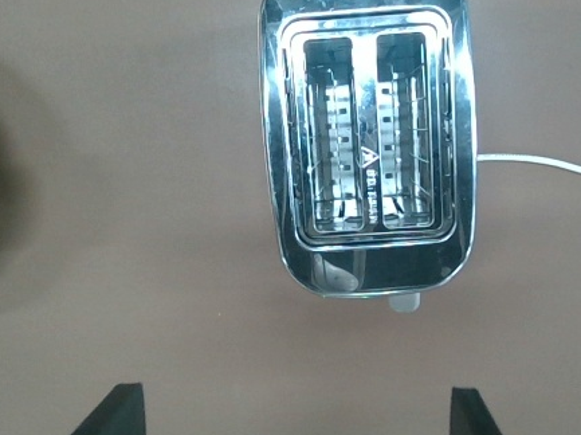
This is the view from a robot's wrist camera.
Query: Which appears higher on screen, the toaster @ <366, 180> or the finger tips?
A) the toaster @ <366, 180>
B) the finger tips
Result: A
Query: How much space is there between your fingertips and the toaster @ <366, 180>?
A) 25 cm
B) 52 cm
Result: A
